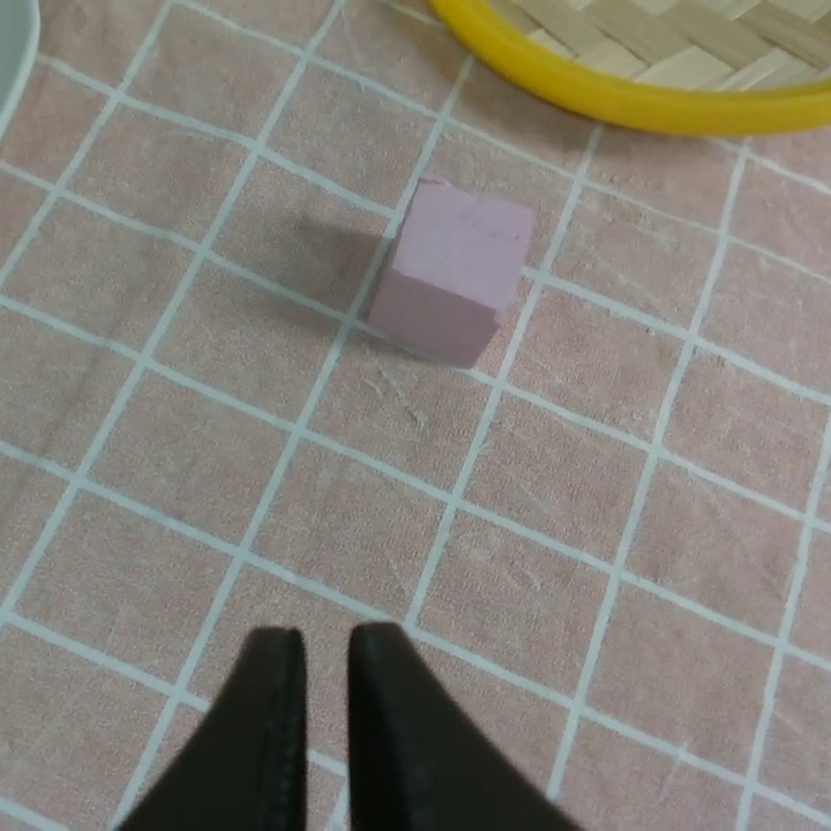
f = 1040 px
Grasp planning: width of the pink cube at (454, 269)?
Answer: 35 mm
